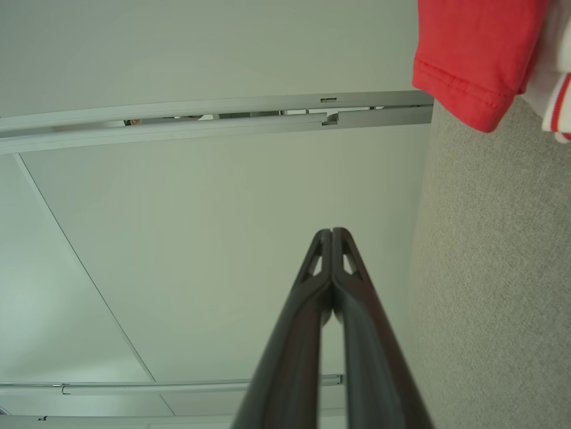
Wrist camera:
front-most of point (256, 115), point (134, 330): point (256, 115)
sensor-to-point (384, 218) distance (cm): 57.5
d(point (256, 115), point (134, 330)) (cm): 61.9
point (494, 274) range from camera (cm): 17.2
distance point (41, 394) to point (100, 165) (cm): 84.9
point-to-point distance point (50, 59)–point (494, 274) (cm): 65.2
